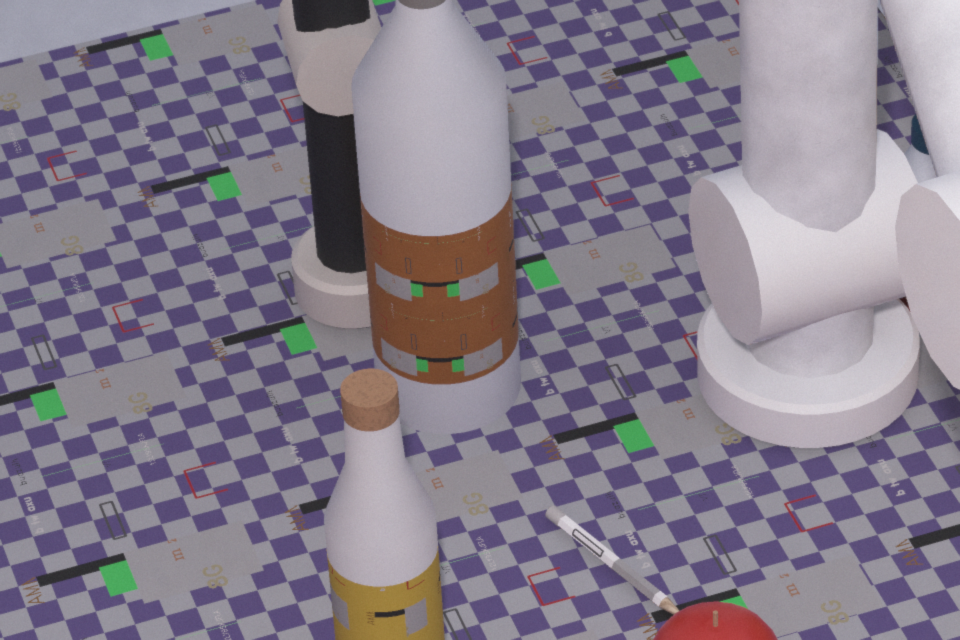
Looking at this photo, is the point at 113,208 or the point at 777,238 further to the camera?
the point at 113,208

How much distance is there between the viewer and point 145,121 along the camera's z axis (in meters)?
2.584

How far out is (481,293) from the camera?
228.0 centimetres

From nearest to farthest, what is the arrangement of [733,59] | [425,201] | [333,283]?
[425,201]
[333,283]
[733,59]

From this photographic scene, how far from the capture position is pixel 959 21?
1.827 meters

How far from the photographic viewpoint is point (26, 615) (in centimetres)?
224.5

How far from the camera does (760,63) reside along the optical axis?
7.167ft

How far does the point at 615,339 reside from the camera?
2.402 metres

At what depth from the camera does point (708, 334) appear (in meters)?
2.349

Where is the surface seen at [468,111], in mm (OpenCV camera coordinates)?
(-6, -117, 2194)

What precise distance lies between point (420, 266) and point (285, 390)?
0.541 feet

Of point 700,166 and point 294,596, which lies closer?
point 294,596

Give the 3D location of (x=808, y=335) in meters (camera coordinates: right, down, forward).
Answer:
(0.192, 0.009, 2.294)

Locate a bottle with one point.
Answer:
[380,525]

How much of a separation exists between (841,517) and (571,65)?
1.517ft

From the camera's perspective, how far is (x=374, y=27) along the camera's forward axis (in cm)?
229.7

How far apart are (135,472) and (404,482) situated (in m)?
0.312

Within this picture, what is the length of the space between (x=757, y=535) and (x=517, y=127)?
1.343 ft
